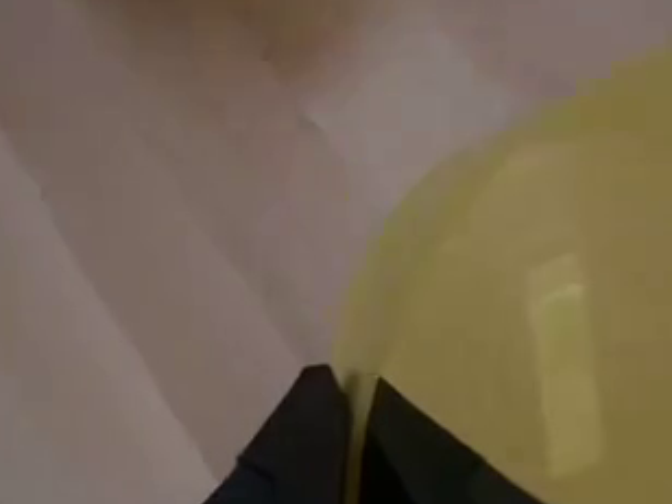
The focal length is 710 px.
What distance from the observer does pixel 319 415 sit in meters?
0.09

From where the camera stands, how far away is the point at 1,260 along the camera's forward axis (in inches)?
8.97

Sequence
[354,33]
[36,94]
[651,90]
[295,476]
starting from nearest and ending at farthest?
[295,476]
[651,90]
[354,33]
[36,94]

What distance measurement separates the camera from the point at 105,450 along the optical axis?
0.704 feet

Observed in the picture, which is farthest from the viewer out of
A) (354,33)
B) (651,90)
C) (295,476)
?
(354,33)

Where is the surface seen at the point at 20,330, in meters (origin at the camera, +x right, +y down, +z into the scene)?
(-0.104, 0.026, 0.224)

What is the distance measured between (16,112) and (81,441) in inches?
4.39

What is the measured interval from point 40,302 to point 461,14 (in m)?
0.16

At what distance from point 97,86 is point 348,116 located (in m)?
0.08

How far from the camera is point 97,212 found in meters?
0.22

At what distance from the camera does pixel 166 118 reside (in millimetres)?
218

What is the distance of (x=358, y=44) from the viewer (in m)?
0.21

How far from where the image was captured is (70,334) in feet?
0.72

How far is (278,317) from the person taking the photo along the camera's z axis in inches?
8.12

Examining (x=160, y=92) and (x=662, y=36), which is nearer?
(x=662, y=36)

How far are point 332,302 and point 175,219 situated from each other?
5.5cm

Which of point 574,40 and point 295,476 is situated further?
point 574,40

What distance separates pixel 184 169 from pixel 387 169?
0.204 feet

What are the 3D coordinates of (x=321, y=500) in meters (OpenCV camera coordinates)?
(-0.001, 0.023, 0.066)

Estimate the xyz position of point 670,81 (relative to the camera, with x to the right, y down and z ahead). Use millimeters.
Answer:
(83, -42, 186)

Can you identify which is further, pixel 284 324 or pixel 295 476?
pixel 284 324

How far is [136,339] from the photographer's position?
215 millimetres

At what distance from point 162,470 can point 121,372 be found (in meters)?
0.03
